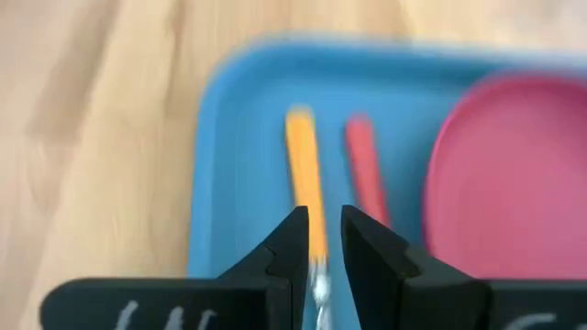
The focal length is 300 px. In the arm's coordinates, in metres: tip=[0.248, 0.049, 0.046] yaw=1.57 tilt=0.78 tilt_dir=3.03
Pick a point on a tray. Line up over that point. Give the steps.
Tray: pixel (402, 83)
Going straight down, the gripper lands at: (303, 241)
Offset right in the image ≈ 0.074 m
Offset up in the image ≈ 0.114 m
Image right, in the arm's axes = (cos(yaw), sin(yaw)) = (cos(1.57), sin(1.57)) = (0.001, 1.000)
Image up, in the arm's axes = (-sin(yaw), cos(yaw)) = (-1.000, 0.001)
Move = offset right * image right + offset up * image up = 0.074 * (0.001, 1.000) + 0.114 * (-1.000, 0.001) = (-0.114, 0.074) m
Goal = tip + move = (0.248, 0.049) + (-0.114, 0.074) = (0.134, 0.123) m
Length of the move = sqrt((-0.114)^2 + 0.074^2) = 0.136 m
Lined up already (within 0.02 m)? 0.136 >= 0.02, so no
